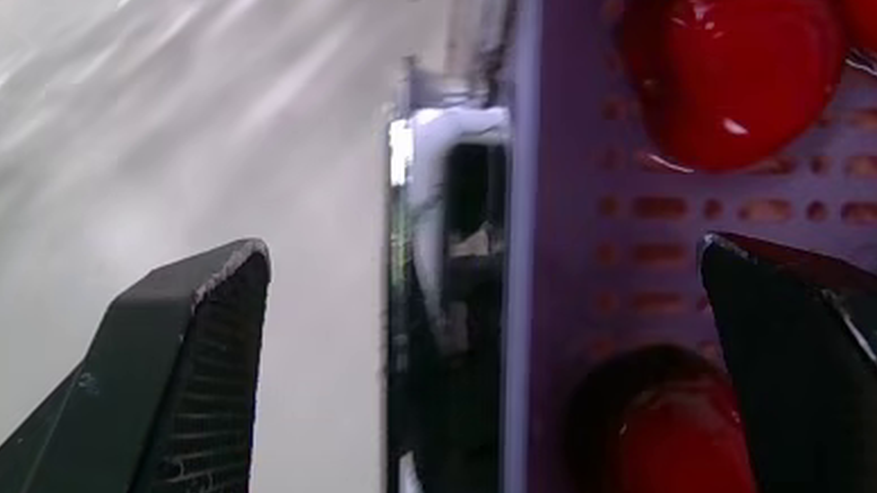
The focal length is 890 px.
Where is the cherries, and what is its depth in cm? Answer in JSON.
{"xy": [737, 46], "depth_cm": 12.2}
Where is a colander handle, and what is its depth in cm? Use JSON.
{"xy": [441, 329], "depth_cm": 8.2}
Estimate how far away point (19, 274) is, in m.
0.15
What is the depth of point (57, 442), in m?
0.07
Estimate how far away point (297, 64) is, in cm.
15.3
